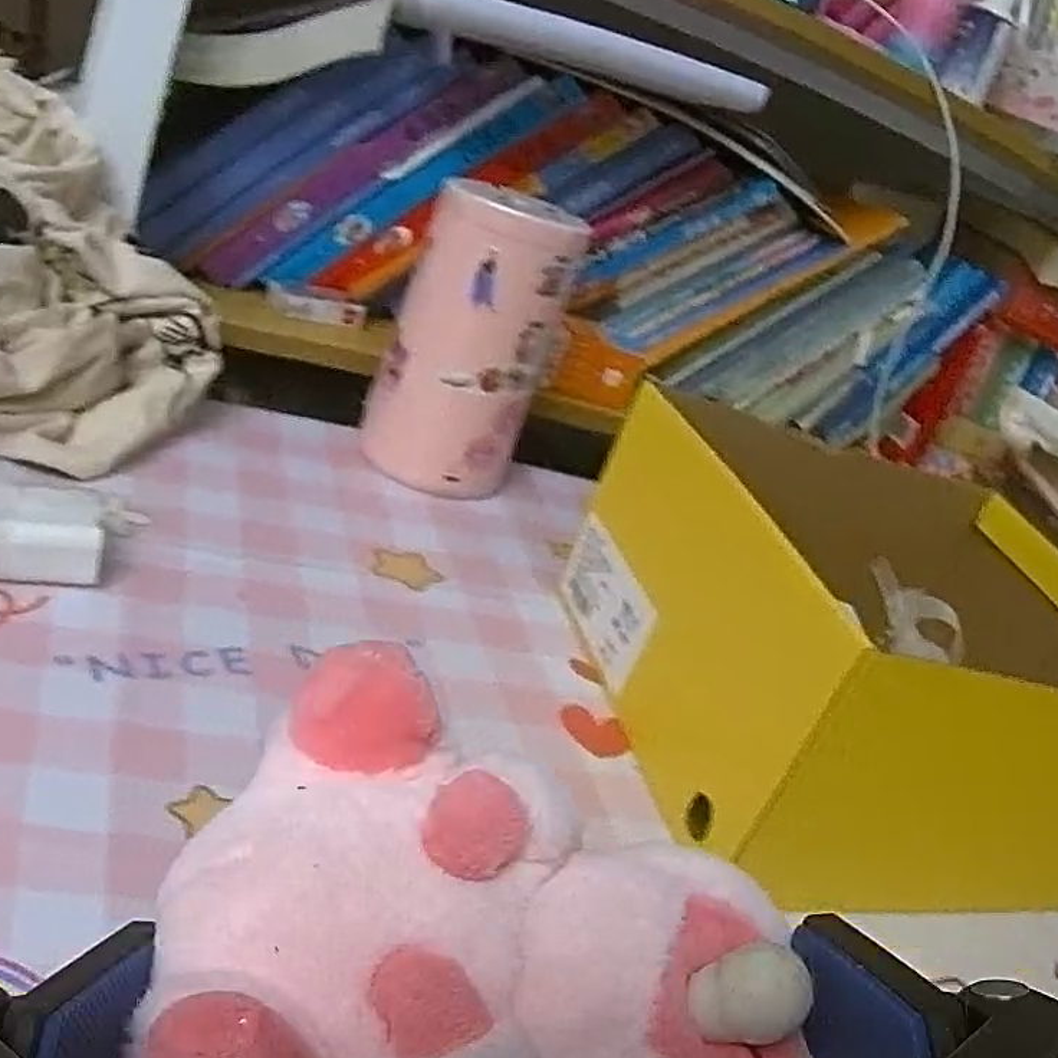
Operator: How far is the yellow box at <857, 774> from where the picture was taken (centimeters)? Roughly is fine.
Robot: Roughly 35 centimeters from the viewpoint.
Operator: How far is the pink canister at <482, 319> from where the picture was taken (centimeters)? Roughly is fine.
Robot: Roughly 53 centimeters from the viewpoint.
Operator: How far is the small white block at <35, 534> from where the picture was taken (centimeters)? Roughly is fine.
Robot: Roughly 39 centimeters from the viewpoint.
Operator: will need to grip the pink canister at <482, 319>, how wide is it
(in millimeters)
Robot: I'd say 84 millimeters.
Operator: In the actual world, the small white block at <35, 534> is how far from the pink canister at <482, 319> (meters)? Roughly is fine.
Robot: Roughly 0.25 meters in a straight line.
